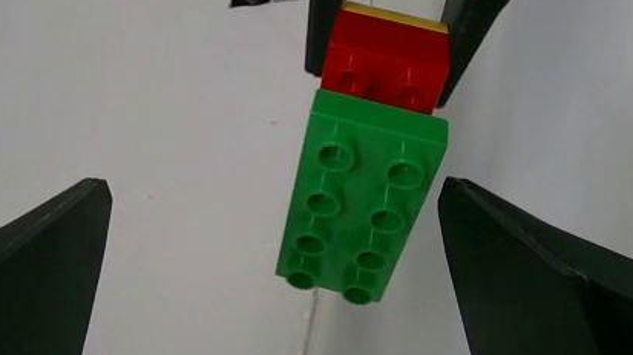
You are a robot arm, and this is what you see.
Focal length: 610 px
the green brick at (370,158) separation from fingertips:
2.8 cm.
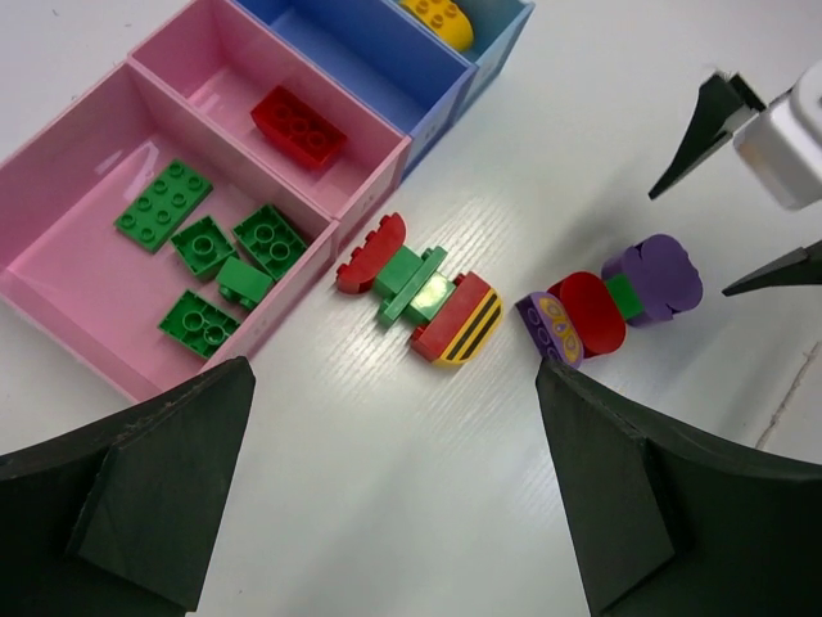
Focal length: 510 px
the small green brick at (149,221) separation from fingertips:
27.1 cm.
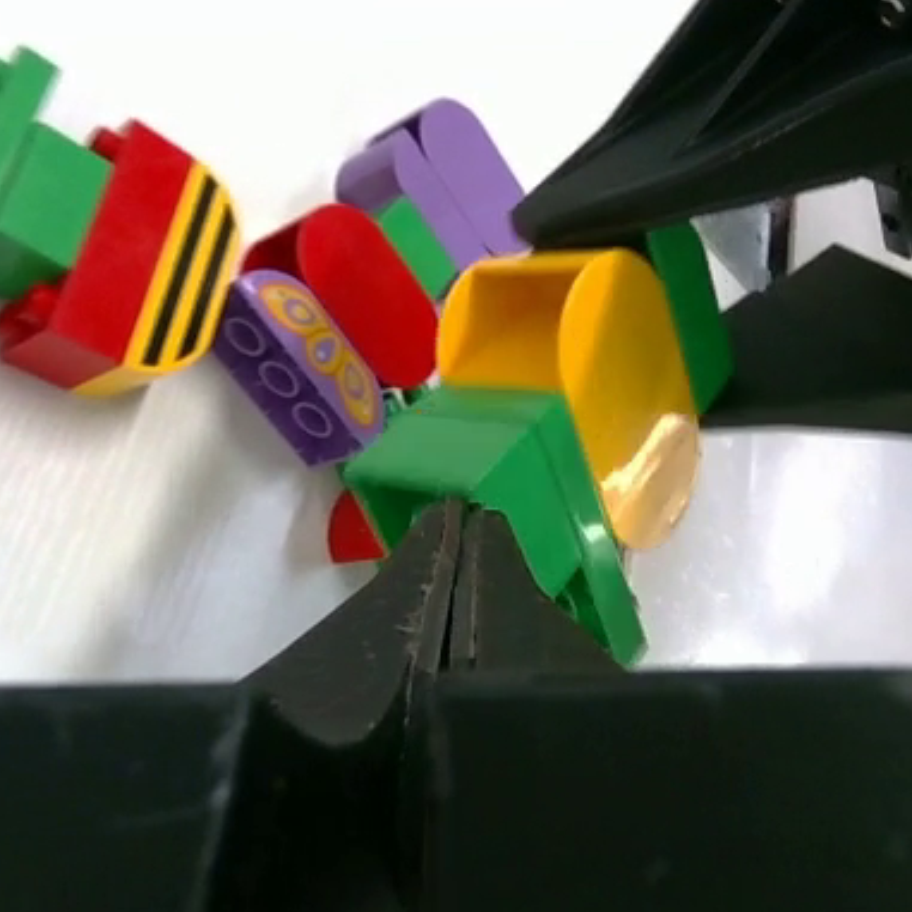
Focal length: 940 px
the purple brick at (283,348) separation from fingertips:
13.0 cm.
